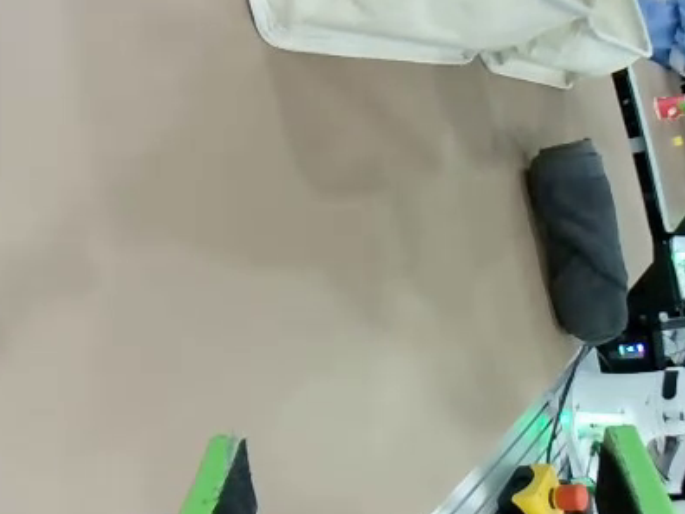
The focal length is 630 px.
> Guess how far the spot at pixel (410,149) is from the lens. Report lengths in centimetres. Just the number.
45.9
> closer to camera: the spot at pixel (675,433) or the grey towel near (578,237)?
grey towel near (578,237)
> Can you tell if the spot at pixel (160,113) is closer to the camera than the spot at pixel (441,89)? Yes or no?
Yes.
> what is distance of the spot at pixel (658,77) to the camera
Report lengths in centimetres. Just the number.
199.9
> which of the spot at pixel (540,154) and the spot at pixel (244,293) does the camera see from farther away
spot at pixel (540,154)
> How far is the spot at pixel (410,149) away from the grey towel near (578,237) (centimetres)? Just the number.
22.8
